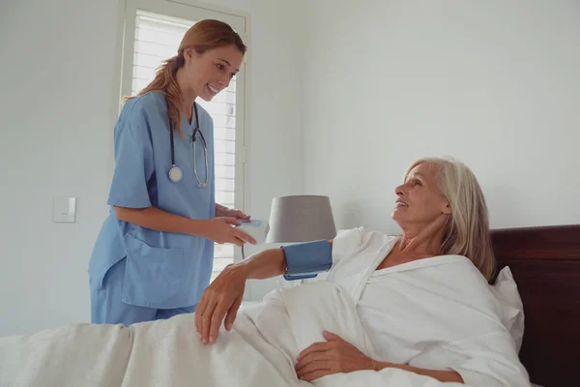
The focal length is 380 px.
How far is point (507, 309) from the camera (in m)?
0.976
